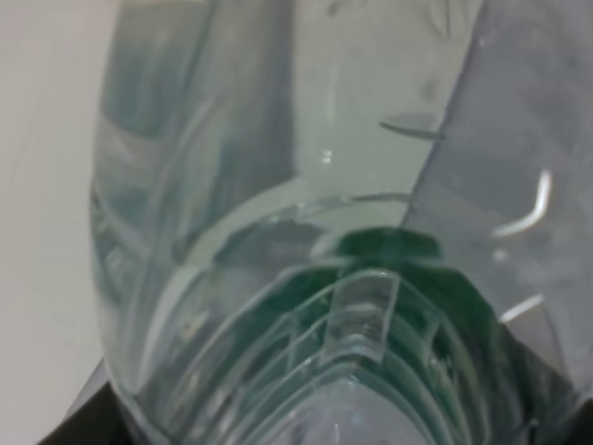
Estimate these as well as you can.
[request] The spot at [42, 26] closer than 9 cm to the lens? (Y/N)
[reply] N.
[request] What is the distance between the camera and the spot at [20, 75]? (Unit: centimetres) Just the number.
[reply] 21.7
[request] Range to the spot at [55, 47]? (Unit: centimetres) Just the number.
[reply] 22.2
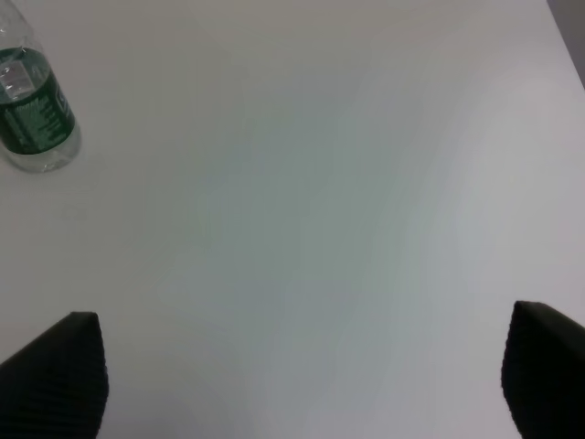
[request] The spot at [497, 253] closer than 80 cm to the lens? (Y/N)
[reply] Y.
[request] What is the distance between the camera and the spot at [132, 368]? (Unit: centimetres) Just the number.
[reply] 32.9
[request] Range to the spot at [177, 65]? (Unit: centimetres) Just the number.
[reply] 47.4
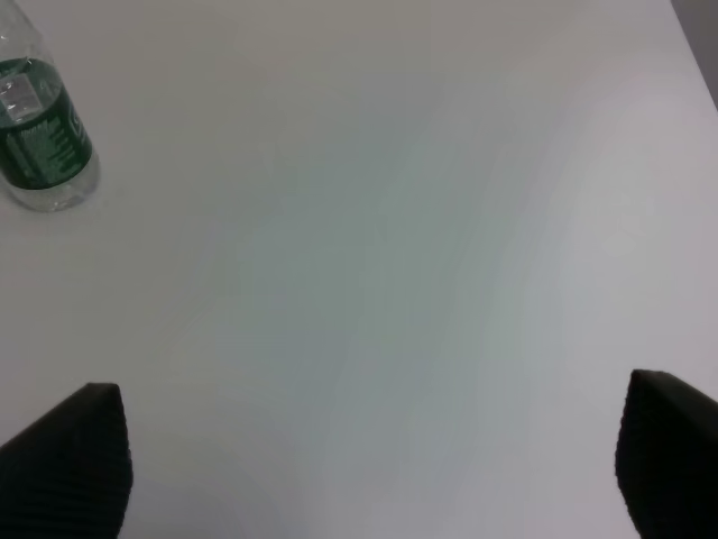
[request] The spot at [714, 261] closer than 90 cm to the lens? (Y/N)
[reply] Y.
[request] What is the distance between the camera and the spot at [712, 84]? (Unit: centimetres) Just the number.
[reply] 53.9
[request] Range to the spot at [34, 173]? (Unit: centimetres) Just the number.
[reply] 35.8
